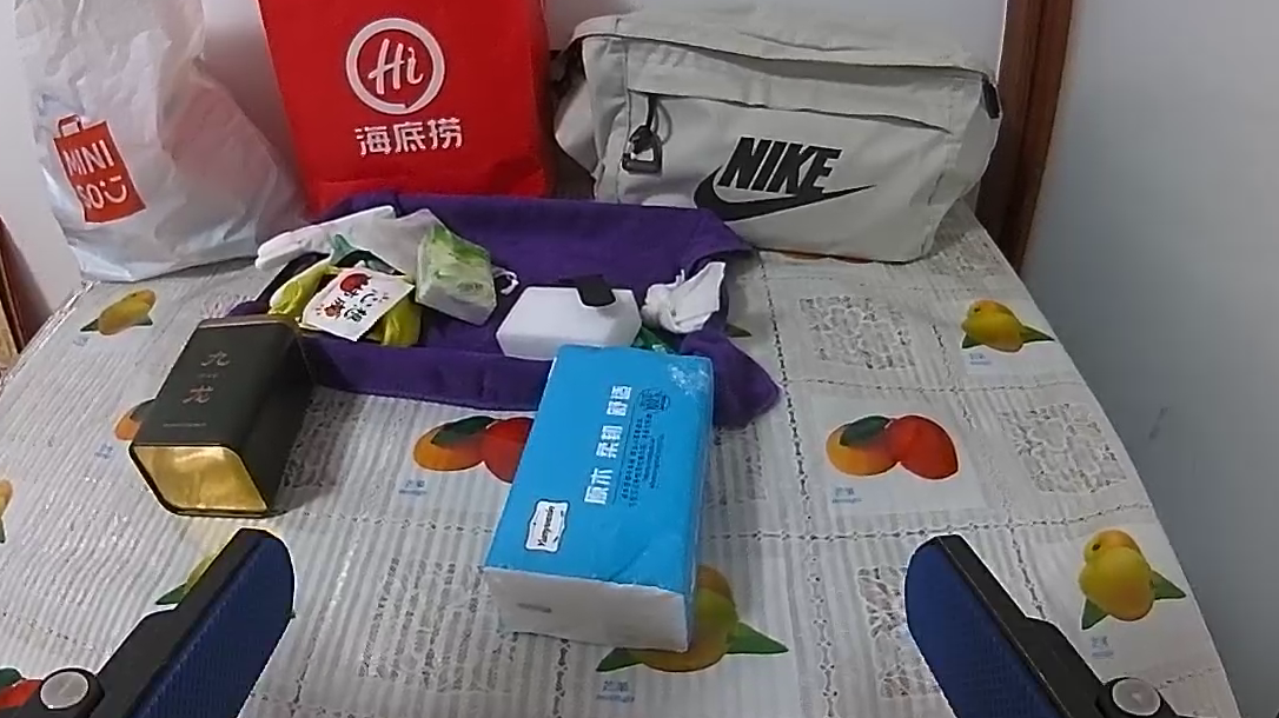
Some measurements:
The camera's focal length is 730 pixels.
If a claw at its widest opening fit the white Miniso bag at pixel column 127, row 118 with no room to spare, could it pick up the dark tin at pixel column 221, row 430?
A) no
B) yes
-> B
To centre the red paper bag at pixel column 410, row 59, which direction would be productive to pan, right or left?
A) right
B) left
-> B
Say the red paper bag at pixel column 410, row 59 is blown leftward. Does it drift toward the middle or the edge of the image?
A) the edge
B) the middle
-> A
